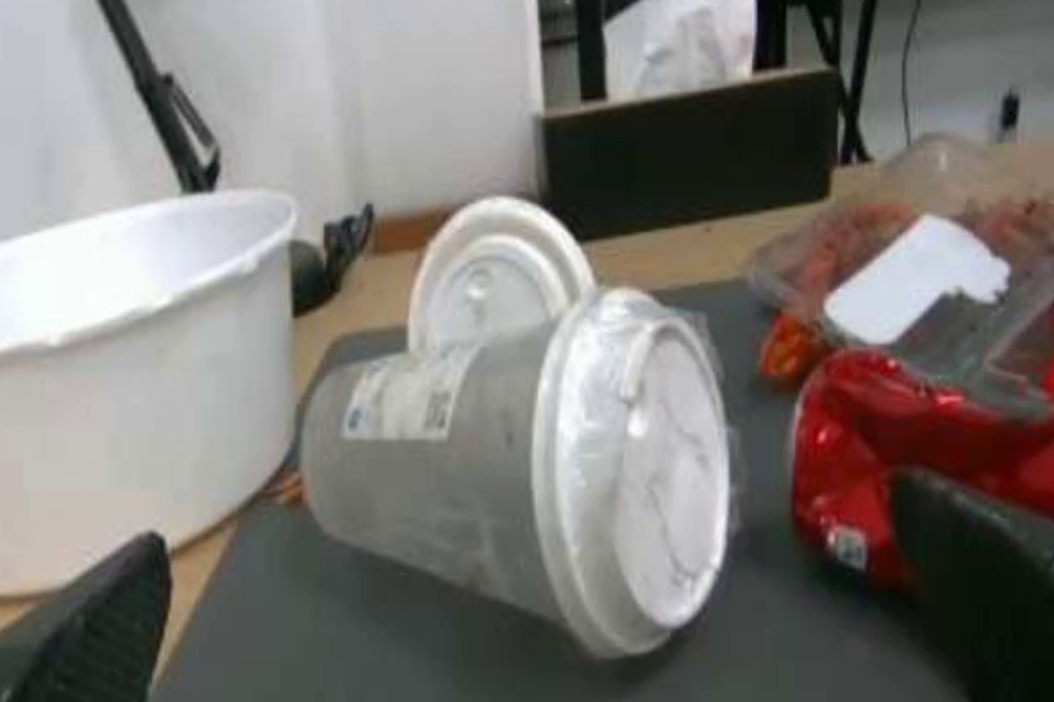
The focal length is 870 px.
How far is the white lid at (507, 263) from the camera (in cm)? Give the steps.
Actual size ≈ 7.3 cm
Edge pixels: (415, 285), (577, 247)
Size in the image = sqrt((577 - 415)^2 + (285 - 247)^2) = 166 px
Distance from the camera = focal length * actual size / size in the image = 870 * 7.3 / 166 = 38.3 cm
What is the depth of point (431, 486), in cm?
28.2
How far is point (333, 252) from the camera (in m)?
0.708
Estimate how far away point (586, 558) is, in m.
0.240
